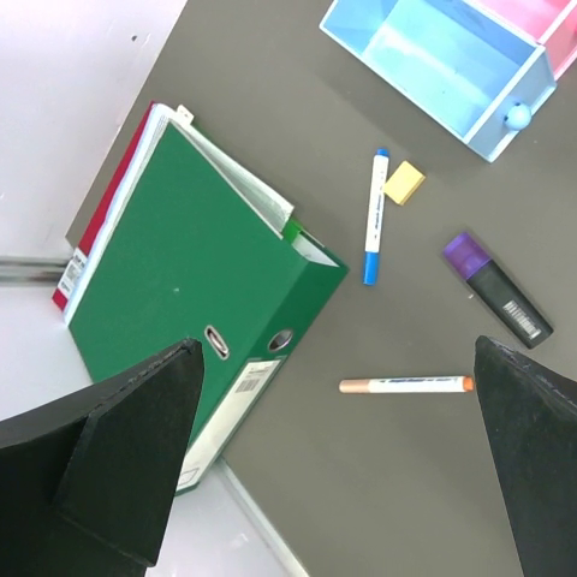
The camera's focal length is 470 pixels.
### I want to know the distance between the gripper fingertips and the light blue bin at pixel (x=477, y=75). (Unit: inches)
13.0 inches

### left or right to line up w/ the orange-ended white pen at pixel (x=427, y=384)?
right

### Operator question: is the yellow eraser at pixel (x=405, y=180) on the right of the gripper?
yes

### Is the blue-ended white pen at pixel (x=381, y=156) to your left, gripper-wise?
no

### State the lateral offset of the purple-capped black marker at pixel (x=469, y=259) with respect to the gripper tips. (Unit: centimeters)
right by 10.7 centimeters

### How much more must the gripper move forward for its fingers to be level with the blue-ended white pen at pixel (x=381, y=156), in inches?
11.2 inches

